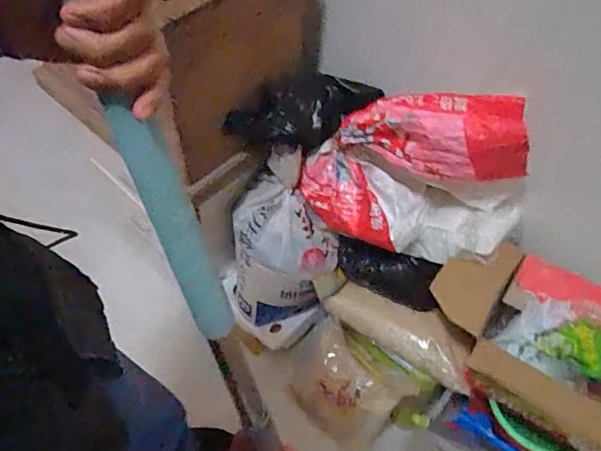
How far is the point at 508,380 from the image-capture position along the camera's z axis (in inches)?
40.45

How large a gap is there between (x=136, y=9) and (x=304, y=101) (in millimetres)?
762

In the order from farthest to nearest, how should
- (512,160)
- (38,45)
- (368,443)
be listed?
(368,443) > (512,160) > (38,45)

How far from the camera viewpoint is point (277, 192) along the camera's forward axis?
1.118 m

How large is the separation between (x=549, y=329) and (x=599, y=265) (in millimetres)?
295

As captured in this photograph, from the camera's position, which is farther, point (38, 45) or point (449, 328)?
point (449, 328)

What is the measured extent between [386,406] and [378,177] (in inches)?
20.95

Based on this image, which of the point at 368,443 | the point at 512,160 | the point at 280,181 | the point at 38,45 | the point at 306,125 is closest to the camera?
the point at 38,45

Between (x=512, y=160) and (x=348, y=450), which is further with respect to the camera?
(x=348, y=450)

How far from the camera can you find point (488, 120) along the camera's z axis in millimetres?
825

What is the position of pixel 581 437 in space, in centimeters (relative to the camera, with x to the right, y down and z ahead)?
(53.3, 40.1, 96.6)

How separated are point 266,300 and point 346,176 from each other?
0.415 metres

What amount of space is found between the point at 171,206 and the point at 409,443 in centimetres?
106.4

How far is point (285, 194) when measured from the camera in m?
1.115

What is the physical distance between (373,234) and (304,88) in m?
0.325

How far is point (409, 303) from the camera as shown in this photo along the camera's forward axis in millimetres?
1118

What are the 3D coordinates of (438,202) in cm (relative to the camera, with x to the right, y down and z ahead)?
(28.3, -4.6, 104.1)

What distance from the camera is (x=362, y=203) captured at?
1.030 metres

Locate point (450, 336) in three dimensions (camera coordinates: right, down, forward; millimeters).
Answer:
(317, 234, 1077)

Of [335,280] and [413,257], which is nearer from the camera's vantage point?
[413,257]

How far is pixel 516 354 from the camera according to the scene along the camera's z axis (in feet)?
3.085

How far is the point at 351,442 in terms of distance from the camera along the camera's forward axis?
1240 mm

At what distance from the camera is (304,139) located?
1.022m
